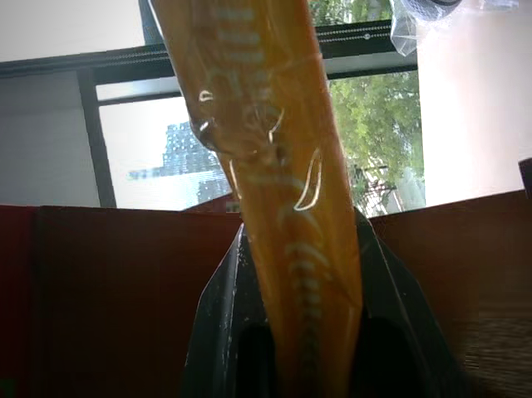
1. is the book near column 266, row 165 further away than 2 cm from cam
yes
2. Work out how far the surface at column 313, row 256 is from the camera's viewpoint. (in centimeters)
5.5 cm
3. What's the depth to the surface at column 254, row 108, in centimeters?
5.5 cm
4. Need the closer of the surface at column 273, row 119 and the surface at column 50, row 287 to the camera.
the surface at column 273, row 119
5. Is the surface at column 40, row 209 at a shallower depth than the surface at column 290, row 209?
no
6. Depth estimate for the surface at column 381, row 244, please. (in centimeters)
7.1 cm
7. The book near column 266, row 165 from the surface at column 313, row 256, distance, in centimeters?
1.7 cm
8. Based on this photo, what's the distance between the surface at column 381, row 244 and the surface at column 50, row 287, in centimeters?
8.7 cm
